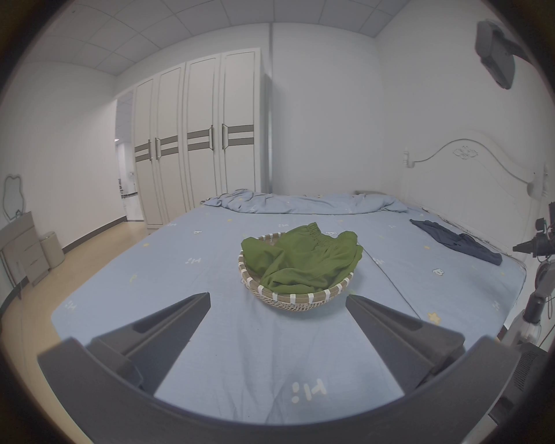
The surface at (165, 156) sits 51.2 inches from the camera.
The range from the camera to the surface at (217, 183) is 55.9 inches.
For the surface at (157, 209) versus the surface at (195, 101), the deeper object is the surface at (157, 209).
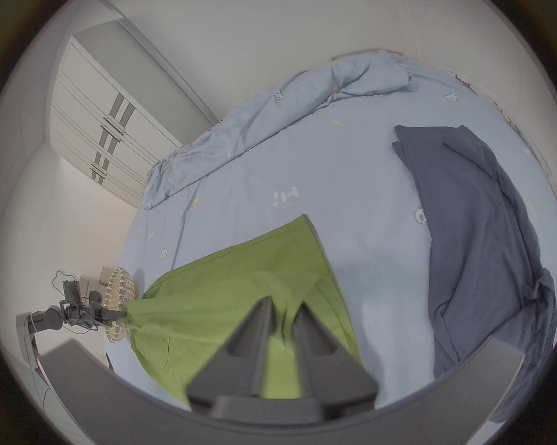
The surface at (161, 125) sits 30.6 inches from the camera.
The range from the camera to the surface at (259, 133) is 15.7 inches.
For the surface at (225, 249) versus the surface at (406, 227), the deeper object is the surface at (225, 249).
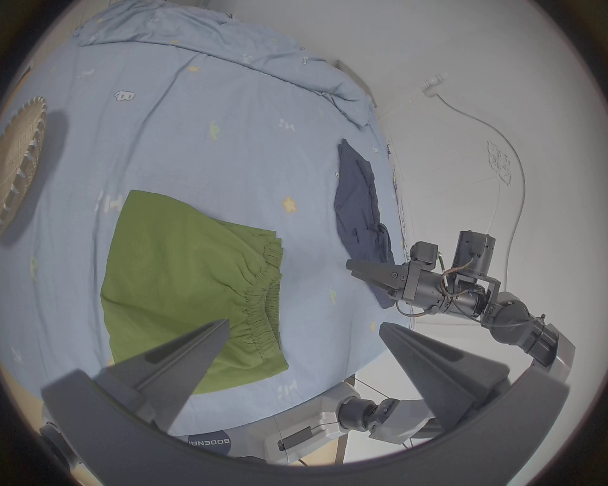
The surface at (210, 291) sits 8.0 inches from the camera.
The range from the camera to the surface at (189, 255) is 7.3 inches.
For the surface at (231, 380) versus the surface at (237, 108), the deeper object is the surface at (237, 108).
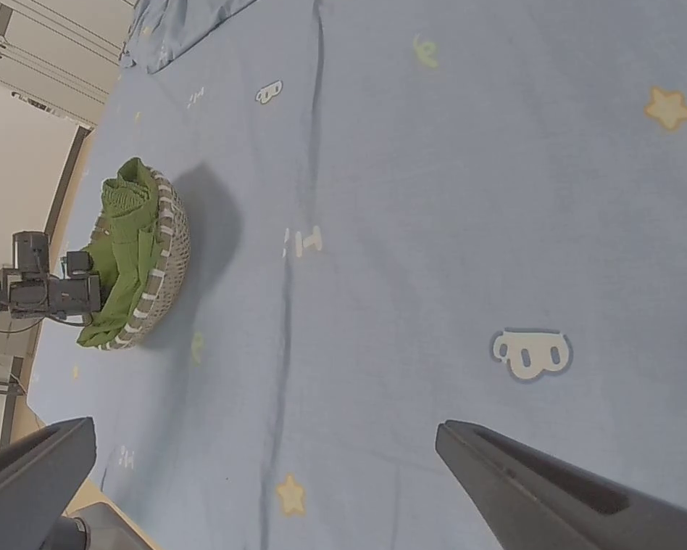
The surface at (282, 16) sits 20.4 inches from the camera.
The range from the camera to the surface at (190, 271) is 18.9 inches.
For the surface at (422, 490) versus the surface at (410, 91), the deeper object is the surface at (410, 91).
